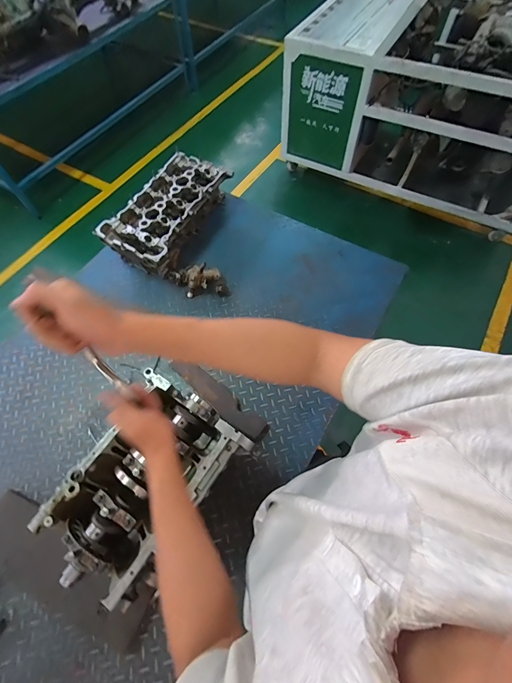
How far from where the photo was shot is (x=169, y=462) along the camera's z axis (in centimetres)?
40.1

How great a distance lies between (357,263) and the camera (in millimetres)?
1119

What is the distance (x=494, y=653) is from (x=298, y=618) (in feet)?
0.407

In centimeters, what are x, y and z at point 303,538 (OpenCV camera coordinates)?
(4.7, 19.8, 30.1)

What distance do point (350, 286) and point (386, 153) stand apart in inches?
65.64

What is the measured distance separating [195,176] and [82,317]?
1075mm

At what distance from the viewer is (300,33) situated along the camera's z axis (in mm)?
1763

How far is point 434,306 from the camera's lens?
1957 millimetres

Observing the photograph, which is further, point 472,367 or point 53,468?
point 53,468

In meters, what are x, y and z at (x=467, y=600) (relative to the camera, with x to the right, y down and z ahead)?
(0.104, 0.128, 0.147)

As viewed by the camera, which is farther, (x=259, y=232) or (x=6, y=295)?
(x=6, y=295)

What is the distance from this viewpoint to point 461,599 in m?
0.149

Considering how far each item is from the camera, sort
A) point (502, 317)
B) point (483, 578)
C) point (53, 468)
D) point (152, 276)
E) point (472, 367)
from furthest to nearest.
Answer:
1. point (502, 317)
2. point (152, 276)
3. point (53, 468)
4. point (472, 367)
5. point (483, 578)

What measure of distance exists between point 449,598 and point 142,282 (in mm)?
1131

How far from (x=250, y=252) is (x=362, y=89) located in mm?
1393

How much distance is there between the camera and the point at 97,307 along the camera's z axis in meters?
0.309

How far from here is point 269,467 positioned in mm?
837

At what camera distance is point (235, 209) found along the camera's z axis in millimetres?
1226

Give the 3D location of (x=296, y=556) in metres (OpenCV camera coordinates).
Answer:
(0.039, 0.204, 0.285)

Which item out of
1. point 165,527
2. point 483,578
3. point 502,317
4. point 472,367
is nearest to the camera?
point 483,578

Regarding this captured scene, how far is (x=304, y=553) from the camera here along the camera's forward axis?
0.279 metres

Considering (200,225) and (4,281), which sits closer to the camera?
(200,225)

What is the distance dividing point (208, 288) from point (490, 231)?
221.0 centimetres
